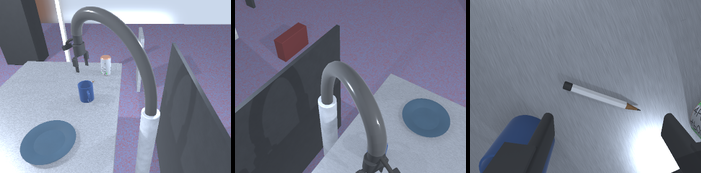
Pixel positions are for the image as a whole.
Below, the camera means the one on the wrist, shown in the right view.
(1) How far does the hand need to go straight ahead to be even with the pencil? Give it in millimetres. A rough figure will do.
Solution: 100
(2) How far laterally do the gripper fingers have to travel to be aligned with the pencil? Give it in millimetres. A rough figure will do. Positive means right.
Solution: -6
